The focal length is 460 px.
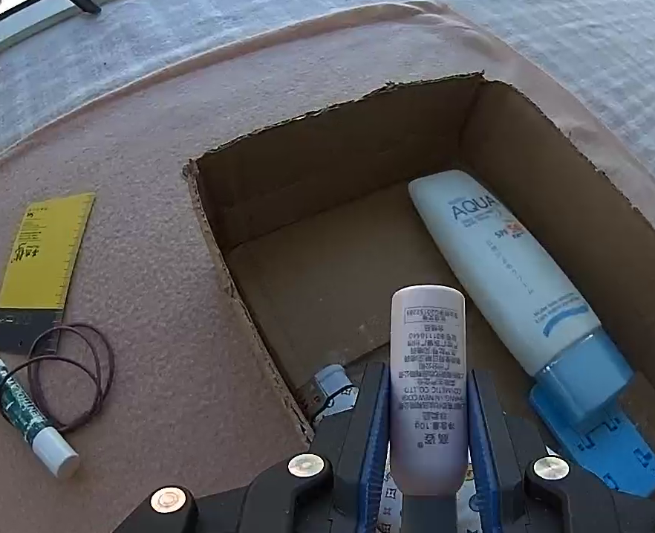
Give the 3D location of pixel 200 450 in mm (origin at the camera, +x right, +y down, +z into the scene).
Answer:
(-58, 78, 181)

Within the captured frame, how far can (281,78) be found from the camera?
30.6cm

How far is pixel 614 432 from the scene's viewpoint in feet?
0.558

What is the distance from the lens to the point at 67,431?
0.590 feet

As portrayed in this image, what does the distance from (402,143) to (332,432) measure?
17.6 cm

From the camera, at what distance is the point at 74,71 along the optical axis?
0.316m

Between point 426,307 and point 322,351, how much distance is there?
9.4 centimetres

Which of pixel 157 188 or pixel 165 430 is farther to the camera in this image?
pixel 157 188

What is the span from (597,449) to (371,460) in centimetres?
14.4

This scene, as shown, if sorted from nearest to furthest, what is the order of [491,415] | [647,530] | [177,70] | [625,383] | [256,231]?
[647,530] → [491,415] → [625,383] → [256,231] → [177,70]

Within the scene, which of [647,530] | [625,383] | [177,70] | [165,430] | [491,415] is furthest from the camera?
[177,70]

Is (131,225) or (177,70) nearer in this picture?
(131,225)

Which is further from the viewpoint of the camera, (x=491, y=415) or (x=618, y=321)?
(x=618, y=321)

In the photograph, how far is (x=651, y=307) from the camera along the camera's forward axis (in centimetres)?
18.1

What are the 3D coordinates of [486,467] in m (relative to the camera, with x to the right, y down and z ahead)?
(0.029, 0.040, 0.079)

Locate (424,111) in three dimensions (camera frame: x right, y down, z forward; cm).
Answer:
(4.8, -8.0, 22.2)

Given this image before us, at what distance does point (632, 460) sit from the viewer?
0.160 meters

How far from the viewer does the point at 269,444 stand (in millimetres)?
184

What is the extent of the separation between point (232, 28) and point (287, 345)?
28.5 cm

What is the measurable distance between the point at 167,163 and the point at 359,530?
0.791 feet

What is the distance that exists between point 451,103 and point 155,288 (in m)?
0.180

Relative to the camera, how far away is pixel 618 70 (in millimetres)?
371

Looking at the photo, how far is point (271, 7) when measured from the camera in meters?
0.372
